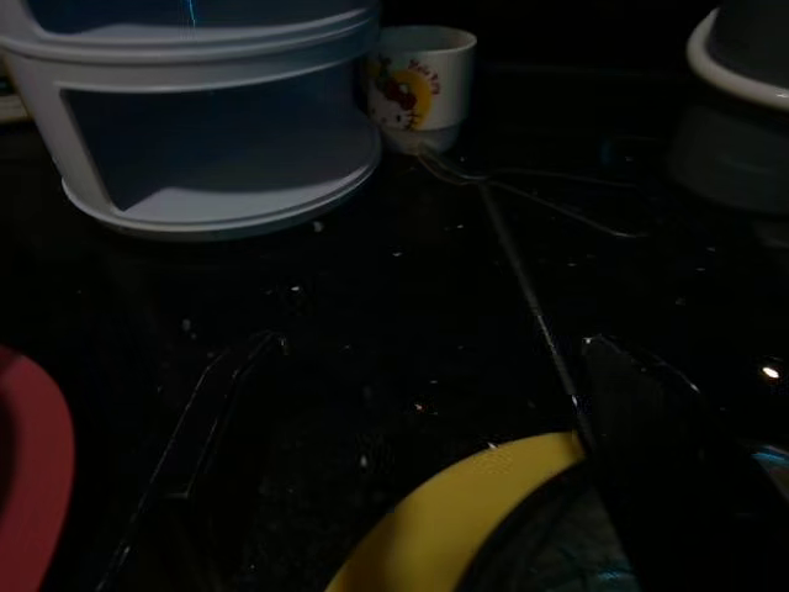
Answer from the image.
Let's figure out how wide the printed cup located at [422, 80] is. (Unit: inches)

Roughly 3.1 in.

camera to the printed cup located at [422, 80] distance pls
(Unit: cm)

Close to 35.8 cm.

